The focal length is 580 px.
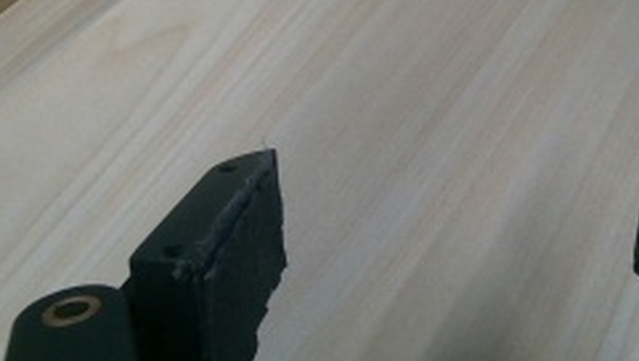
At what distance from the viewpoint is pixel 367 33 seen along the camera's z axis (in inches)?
7.15

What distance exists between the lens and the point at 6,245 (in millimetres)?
168

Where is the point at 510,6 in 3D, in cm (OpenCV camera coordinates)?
(6.2, -5.7, 17.8)

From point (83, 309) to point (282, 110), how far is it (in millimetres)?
107

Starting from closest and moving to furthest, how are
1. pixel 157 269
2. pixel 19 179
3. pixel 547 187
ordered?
1. pixel 157 269
2. pixel 547 187
3. pixel 19 179

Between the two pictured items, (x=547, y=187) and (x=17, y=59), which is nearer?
(x=547, y=187)

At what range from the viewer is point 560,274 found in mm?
140

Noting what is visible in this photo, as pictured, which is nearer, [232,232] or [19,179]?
[232,232]

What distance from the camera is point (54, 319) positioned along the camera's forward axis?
0.071 metres

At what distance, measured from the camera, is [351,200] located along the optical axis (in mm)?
158

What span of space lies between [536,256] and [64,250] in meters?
0.124

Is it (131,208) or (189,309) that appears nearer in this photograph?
(189,309)

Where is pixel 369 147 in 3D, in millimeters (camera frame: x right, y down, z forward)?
(15, -10, 164)

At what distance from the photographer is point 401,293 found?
0.145m

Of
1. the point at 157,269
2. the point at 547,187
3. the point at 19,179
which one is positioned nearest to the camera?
the point at 157,269

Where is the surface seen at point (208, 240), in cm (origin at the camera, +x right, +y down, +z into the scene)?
(-1.4, 0.7, 7.6)

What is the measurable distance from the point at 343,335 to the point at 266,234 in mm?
59

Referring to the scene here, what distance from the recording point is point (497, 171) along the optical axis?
0.155 metres

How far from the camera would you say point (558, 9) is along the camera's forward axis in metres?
0.175

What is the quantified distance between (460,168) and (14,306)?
0.120 metres

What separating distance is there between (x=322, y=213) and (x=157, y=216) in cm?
4.4

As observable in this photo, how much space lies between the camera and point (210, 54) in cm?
18.6

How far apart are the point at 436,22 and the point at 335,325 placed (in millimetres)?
99
